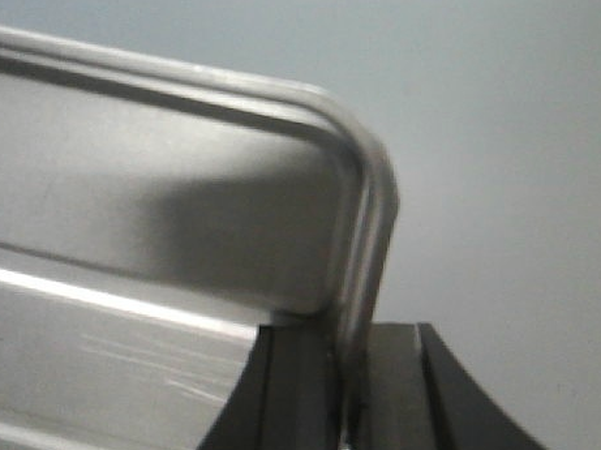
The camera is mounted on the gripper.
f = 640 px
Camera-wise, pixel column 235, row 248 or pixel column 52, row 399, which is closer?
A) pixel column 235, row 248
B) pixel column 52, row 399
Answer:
A
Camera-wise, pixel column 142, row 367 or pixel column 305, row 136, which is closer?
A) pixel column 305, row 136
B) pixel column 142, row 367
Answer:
A
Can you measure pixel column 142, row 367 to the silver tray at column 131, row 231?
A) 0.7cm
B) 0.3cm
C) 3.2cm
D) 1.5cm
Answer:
C
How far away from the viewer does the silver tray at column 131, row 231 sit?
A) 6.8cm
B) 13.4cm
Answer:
B
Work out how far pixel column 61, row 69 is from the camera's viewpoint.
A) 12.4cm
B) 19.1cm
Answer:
A
